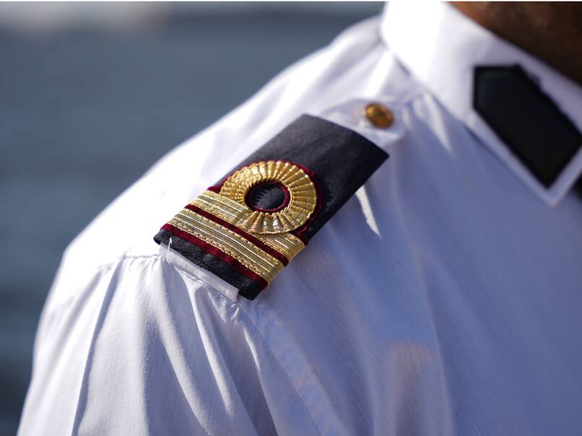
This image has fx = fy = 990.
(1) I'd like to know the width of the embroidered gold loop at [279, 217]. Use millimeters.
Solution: Somewhere near 40 millimeters.
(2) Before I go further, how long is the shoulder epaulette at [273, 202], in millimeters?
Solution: It measures roughly 87 millimeters.
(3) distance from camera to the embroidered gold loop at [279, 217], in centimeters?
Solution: It's about 40.0 centimeters away.
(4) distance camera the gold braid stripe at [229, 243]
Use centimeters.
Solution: About 39.0 centimeters from the camera.
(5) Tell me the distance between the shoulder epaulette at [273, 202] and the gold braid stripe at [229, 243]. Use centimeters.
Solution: approx 2.7 centimeters
